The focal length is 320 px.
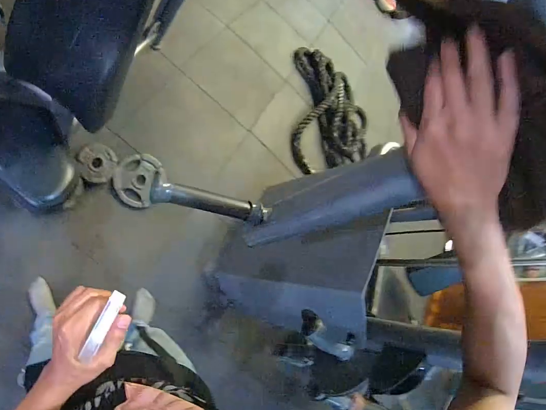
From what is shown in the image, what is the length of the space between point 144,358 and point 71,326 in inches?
10.20

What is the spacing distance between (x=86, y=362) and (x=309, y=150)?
5.657ft

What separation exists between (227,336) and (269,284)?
16.08 inches

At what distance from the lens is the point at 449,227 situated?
0.245m

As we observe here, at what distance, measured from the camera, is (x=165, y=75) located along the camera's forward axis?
144.3 cm

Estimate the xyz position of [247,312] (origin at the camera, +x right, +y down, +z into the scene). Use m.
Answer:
(-0.097, 0.453, 1.281)

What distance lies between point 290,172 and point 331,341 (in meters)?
1.034

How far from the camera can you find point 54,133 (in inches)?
26.52

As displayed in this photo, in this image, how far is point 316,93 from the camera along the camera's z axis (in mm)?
1891

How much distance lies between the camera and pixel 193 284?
53.65 inches

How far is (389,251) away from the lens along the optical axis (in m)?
1.768

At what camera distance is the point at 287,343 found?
1.085 m

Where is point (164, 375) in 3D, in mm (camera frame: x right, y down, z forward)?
(-161, 272, 428)

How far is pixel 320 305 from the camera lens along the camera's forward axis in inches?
34.35

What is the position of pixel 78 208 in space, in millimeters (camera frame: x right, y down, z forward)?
(-761, 7, 1077)

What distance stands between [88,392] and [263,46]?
6.182 ft

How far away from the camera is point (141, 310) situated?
116.0 centimetres
